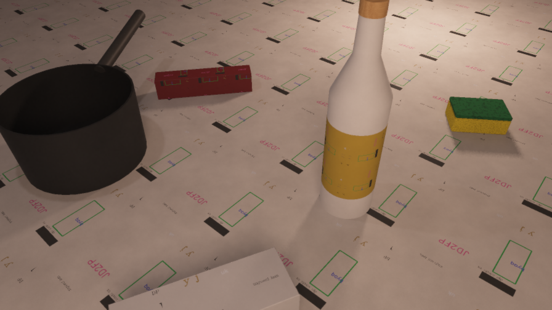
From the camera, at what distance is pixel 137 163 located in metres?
0.685

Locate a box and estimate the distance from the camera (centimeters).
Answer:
[203, 82], 82.6 centimeters

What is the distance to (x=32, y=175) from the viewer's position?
0.624 meters

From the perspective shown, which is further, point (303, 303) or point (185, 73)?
point (185, 73)

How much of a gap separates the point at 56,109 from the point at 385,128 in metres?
0.564

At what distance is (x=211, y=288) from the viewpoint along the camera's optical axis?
1.424 feet

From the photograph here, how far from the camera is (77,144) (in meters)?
0.584

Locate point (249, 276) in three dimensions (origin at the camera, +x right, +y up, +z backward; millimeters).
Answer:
(-28, -128, -445)

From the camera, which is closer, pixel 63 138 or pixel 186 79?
pixel 63 138

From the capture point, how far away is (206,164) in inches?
27.13

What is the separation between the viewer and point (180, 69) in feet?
3.048

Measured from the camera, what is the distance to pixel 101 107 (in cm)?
76.5

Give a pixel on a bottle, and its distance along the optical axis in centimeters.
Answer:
(357, 119), 48.8 centimeters

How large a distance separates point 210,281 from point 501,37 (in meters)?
0.962

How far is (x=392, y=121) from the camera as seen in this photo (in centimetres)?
77.7

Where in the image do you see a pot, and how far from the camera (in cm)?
(72, 109), 75.3 cm

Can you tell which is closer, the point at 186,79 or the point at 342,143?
the point at 342,143

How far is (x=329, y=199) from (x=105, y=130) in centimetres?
33.2

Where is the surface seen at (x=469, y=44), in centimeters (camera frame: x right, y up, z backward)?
(46.5, 26.6, -101.3)

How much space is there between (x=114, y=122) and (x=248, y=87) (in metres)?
0.314

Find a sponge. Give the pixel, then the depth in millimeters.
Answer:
(478, 115), 727 millimeters
